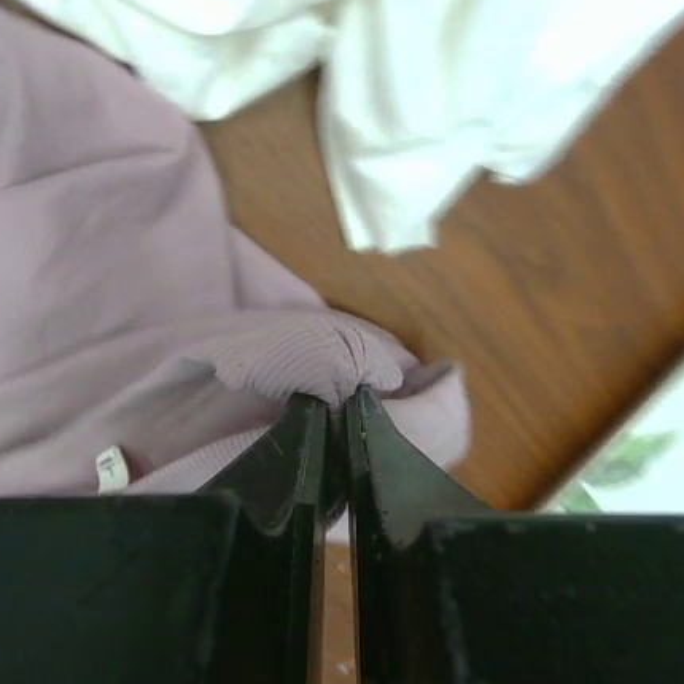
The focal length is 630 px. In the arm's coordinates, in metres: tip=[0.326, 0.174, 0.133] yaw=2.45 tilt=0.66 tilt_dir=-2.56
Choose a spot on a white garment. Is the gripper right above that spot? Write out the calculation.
White garment: pixel (470, 43)
Going straight down, the gripper lands at: (279, 293)
Error right in the picture ≈ 0.062 m
Error up in the picture ≈ 0.091 m
Picture right, in the arm's axes = (cos(yaw), sin(yaw)) = (cos(2.45), sin(2.45)) = (-0.770, 0.638)
Picture up, in the arm's axes = (-sin(yaw), cos(yaw)) = (-0.638, -0.770)
Move = error right × picture right + error up × picture up = 0.062 × (-0.770, 0.638) + 0.091 × (-0.638, -0.770) = (-0.106, -0.031) m
Goal = tip + move = (0.326, 0.174) + (-0.106, -0.031) = (0.220, 0.143) m
Length of the move = √((-0.106)² + (-0.031)²) = 0.110 m
Lined up (within 0.02 m)? 0.110 ≥ 0.02, so no
